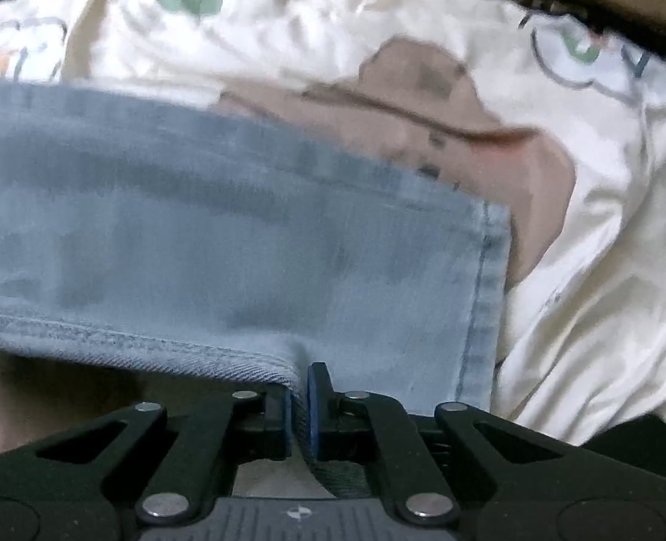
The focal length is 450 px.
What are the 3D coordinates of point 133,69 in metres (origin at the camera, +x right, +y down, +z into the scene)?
(-0.139, -0.142, 0.269)

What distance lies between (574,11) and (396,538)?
0.434m

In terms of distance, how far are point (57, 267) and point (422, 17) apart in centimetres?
28.3

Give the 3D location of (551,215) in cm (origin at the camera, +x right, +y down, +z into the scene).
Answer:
(12.7, -3.2, 23.7)

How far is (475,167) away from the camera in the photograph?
9.71 inches

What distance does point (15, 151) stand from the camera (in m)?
0.137

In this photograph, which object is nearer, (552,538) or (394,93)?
(552,538)

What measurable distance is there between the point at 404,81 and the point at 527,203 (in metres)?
0.107

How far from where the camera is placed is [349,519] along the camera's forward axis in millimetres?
55

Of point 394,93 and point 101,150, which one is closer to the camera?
point 101,150

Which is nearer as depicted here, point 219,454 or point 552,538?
point 552,538

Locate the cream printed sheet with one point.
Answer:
[307,11]

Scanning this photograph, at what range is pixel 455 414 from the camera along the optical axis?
88mm

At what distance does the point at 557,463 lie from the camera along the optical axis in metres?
0.064

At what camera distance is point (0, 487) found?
0.049 metres

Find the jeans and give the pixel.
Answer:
(162, 234)

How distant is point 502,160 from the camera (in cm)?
25.0

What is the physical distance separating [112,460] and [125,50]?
309 mm

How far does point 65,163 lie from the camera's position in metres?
0.142
